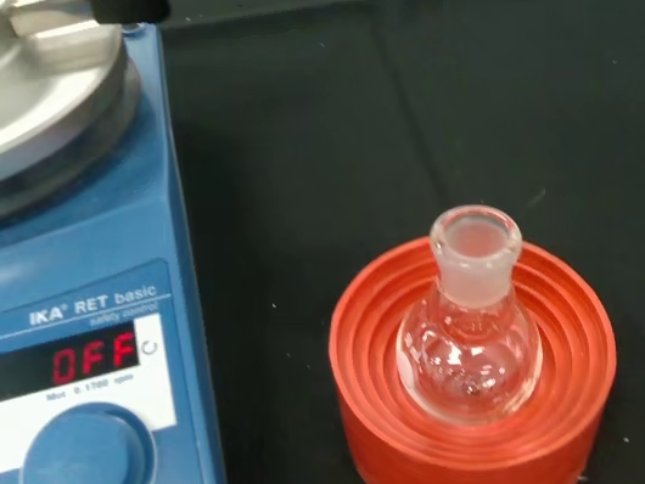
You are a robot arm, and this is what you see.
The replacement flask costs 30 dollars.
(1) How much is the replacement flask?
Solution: 30 dollars
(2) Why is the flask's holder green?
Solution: The flask's holder is red, not green.
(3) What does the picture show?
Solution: An empty glass flask sits in a red ringed holder on a black surface, next to a blue IKA laboratory device.
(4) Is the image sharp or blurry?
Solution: Blurry
(5) Report the depth value at the object at (366, 411).
Solution: About 23.3 cm
(6) Before I do anything, I need to know how wide the flask at (474, 331) is.
Solution: About 4.0 cm
